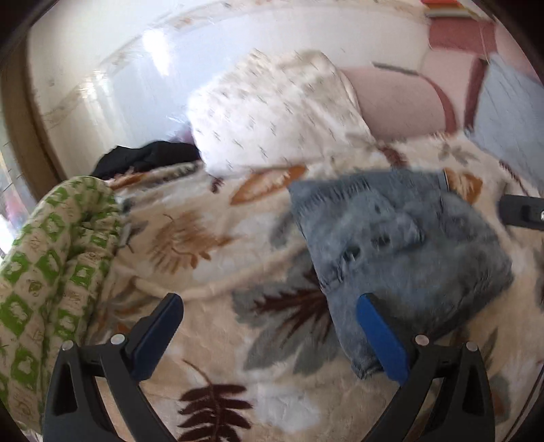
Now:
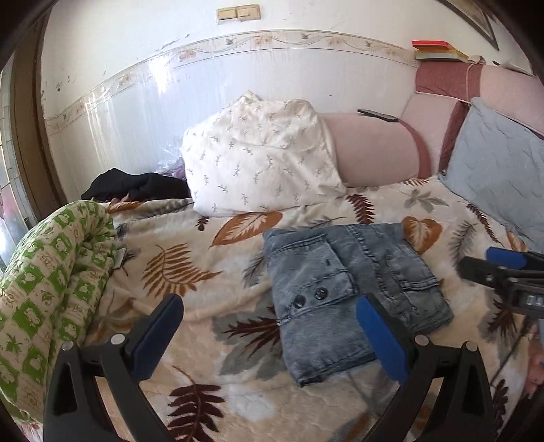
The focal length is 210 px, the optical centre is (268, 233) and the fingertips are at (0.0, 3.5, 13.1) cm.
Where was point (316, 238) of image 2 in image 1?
[356, 184]
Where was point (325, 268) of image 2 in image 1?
[375, 215]
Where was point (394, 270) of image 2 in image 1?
[455, 217]
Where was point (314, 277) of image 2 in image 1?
[365, 225]
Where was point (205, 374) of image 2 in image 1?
[225, 370]
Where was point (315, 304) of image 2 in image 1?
[374, 256]
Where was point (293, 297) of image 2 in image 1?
[342, 250]
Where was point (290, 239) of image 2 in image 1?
[323, 188]
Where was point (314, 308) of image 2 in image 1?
[374, 261]
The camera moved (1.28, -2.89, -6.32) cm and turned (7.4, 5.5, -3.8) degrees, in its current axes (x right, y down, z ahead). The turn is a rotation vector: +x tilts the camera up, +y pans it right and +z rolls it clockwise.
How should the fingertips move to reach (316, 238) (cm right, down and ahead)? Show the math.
Same point in image 1: (356, 184)
Lens distortion: too large to triangulate
Depth by eye ≈ 29.0 cm
Right of the camera ≈ 6.8 cm
Down from the camera ≈ 0.7 cm
Offset = (right, down, depth) - fingertips = (6.8, 0.7, 29.0) - (0.0, 3.5, 13.1) = (6.8, -2.8, 15.9) cm
Is that point where the fingertips would close? no
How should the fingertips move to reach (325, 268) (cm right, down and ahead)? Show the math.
Same point in image 1: (375, 215)
Lens distortion: too large to triangulate
Depth by eye ≈ 24.0 cm
Right of the camera ≈ 6.7 cm
Down from the camera ≈ 4.1 cm
Offset = (right, down, depth) - fingertips = (6.7, 4.1, 24.0) - (0.0, 3.5, 13.1) = (6.7, 0.6, 10.9) cm
Is that point where the fingertips would close? no
